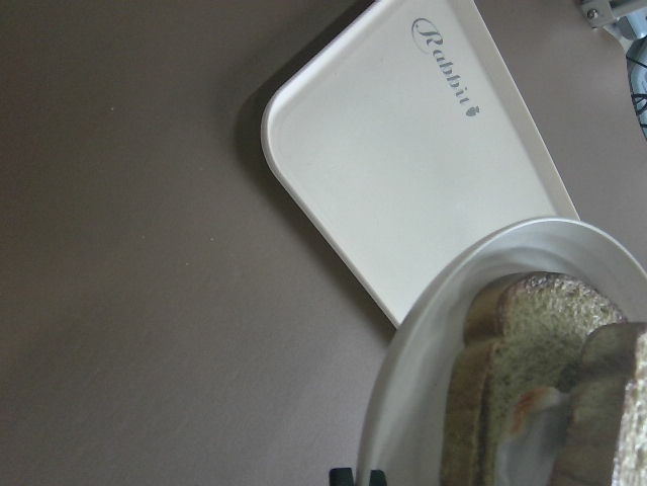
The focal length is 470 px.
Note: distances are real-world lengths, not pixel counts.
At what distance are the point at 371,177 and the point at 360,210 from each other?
2.4 cm

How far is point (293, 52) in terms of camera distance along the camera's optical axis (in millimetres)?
279

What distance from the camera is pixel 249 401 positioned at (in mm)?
259

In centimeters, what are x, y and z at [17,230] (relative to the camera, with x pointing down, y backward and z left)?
(-0.7, -20.0, 13.1)

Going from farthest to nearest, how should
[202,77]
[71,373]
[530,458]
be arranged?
[202,77], [71,373], [530,458]

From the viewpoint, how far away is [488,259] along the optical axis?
7.69 inches

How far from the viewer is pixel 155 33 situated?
23.4 centimetres

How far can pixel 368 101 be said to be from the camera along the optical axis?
31.0cm

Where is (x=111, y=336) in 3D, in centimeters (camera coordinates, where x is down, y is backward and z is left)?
(4.3, -22.0, 10.0)

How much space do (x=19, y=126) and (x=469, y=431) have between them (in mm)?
217

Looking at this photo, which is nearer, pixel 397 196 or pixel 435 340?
pixel 435 340

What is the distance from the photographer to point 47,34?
0.681 feet

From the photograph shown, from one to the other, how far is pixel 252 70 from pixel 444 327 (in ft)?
0.576

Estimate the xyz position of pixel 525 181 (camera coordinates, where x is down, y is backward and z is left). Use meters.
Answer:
(-0.056, -0.408, -0.175)

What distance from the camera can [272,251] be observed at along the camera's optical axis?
0.883 ft

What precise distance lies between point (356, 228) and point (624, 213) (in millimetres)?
374

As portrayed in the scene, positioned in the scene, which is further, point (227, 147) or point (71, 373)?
point (227, 147)

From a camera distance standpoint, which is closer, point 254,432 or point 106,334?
point 106,334

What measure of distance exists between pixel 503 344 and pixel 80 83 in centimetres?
21.3

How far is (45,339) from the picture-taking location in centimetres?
20.5

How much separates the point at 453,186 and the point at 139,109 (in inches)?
8.96

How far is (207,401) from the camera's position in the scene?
0.246 m

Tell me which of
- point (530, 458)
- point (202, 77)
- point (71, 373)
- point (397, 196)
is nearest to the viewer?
point (530, 458)
